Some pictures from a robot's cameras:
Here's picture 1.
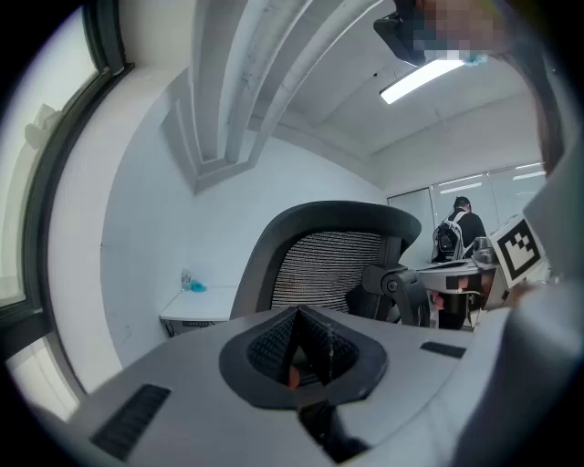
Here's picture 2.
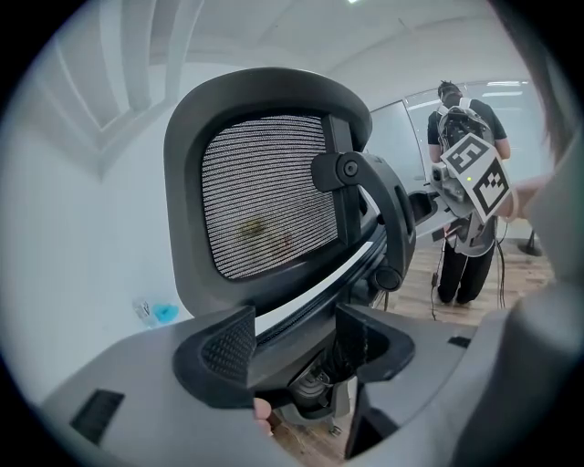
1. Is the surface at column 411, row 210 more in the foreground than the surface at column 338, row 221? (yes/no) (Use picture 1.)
no
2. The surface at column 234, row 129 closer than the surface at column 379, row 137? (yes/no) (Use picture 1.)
yes
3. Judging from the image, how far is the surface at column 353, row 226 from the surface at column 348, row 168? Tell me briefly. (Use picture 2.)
Close to 53 millimetres.
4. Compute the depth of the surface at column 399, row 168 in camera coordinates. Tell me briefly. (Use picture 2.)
Maybe 1799 millimetres.
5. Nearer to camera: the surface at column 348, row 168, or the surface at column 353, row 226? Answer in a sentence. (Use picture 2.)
I'd say the surface at column 348, row 168.
